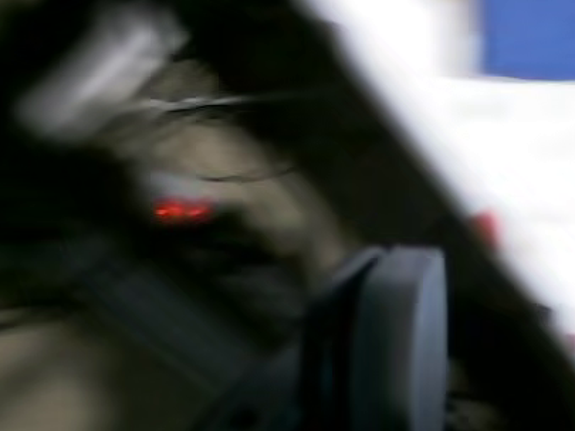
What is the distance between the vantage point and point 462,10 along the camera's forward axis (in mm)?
211

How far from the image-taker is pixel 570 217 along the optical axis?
218mm

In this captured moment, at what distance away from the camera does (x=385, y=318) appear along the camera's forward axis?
3.41 inches

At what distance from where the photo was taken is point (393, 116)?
21.7 centimetres

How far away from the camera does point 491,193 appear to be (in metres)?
0.22

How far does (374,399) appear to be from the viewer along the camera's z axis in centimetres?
8.1

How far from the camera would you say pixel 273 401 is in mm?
84

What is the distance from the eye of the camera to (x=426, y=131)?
0.701 feet
